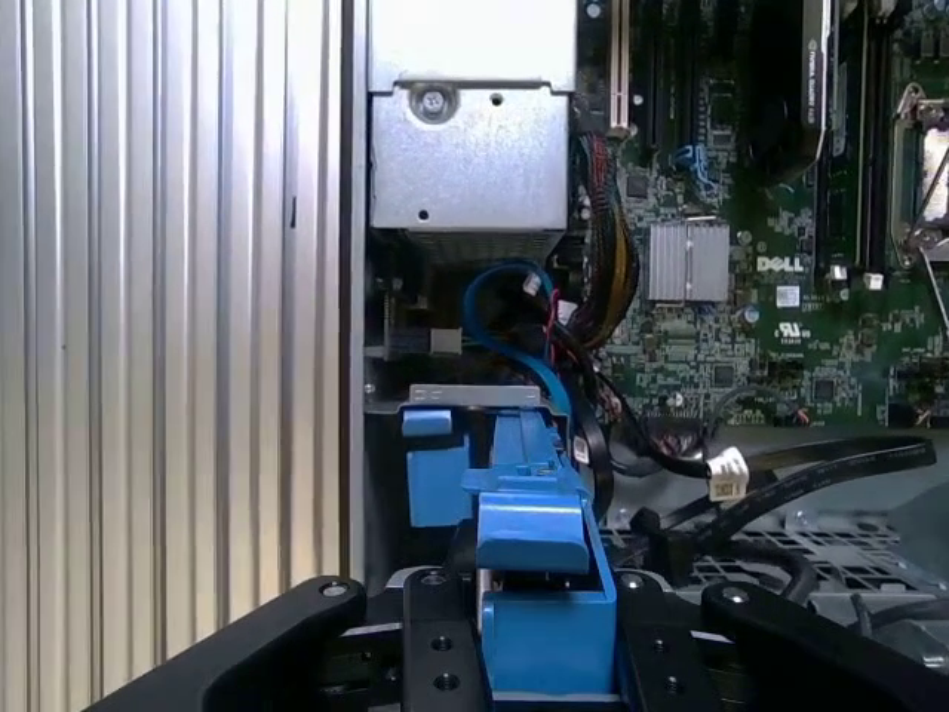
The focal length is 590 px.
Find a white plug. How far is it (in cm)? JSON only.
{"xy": [725, 476], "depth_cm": 20.5}
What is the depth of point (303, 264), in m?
0.349
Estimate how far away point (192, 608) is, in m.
0.356
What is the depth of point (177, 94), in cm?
34.6
